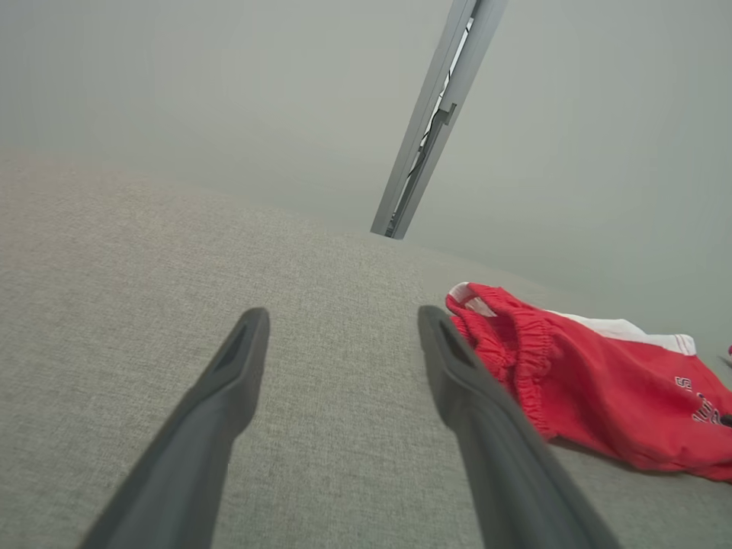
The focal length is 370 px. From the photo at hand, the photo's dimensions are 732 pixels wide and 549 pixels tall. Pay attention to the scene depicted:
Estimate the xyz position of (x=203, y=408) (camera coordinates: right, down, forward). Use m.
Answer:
(-0.031, 0.025, 0.067)

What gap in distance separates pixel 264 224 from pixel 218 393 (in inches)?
12.65

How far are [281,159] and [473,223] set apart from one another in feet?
1.276

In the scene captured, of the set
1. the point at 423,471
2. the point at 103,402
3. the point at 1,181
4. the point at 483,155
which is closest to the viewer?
the point at 103,402

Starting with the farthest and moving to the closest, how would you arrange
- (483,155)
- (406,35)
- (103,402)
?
(483,155) → (406,35) → (103,402)

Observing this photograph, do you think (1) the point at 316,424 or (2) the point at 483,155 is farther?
(2) the point at 483,155

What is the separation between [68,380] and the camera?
168 mm

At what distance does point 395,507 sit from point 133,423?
0.128m

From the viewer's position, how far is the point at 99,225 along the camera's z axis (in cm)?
27.9

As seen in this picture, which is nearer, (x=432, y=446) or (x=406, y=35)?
(x=432, y=446)

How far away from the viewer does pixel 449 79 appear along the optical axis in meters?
0.625

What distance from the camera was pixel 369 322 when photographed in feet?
0.895

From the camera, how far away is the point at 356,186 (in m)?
0.708

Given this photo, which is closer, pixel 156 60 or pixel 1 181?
pixel 1 181

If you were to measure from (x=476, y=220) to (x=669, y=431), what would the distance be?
1.801ft

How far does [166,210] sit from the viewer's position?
0.334m

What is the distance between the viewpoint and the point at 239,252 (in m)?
0.304

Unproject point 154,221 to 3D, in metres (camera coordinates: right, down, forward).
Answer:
(-0.180, -0.045, 0.308)

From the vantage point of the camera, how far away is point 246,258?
30.0 centimetres

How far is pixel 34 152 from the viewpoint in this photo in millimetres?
361

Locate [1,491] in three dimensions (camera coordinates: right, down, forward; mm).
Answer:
(-139, 83, 126)

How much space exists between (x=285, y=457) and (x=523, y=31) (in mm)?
683

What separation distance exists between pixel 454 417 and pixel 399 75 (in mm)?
641
